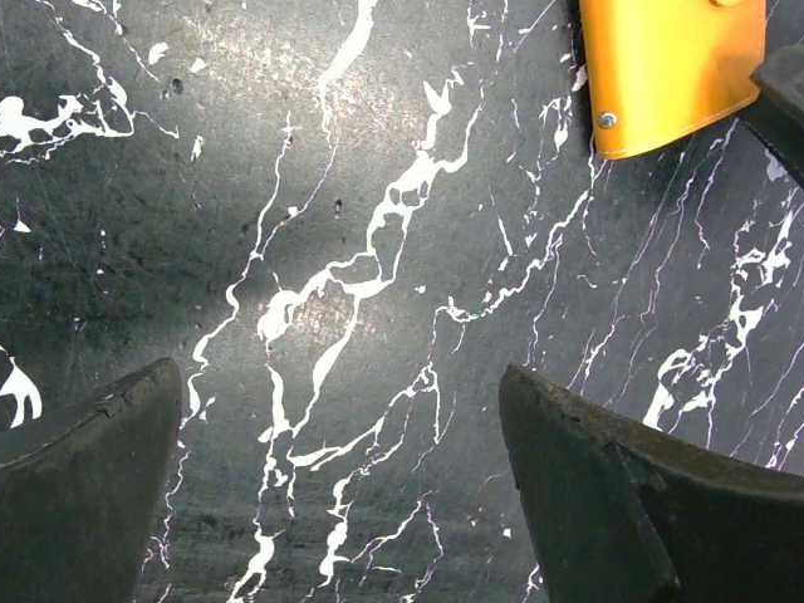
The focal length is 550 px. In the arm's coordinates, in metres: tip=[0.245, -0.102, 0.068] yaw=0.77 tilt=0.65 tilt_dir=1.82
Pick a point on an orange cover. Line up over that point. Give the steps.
Orange cover: at (672, 49)
Spot straight below the gripper: (287, 310)
Gap right in the image ≈ 0.141 m
Gap up in the image ≈ 0.092 m
Image right, in the arm's axes = (cos(yaw), sin(yaw)) = (cos(0.77), sin(0.77)) = (0.718, 0.696)
Image up, in the arm's axes = (-sin(yaw), cos(yaw)) = (-0.696, 0.718)
Move = gap right × image right + gap up × image up = 0.141 × (0.718, 0.696) + 0.092 × (-0.696, 0.718) = (0.037, 0.164) m
Goal = tip + move = (0.245, -0.102) + (0.037, 0.164) = (0.282, 0.062) m
Distance to move = √(0.037² + 0.164²) = 0.168 m
Lined up before moving (within 0.02 m)? 0.168 ≥ 0.02, so no
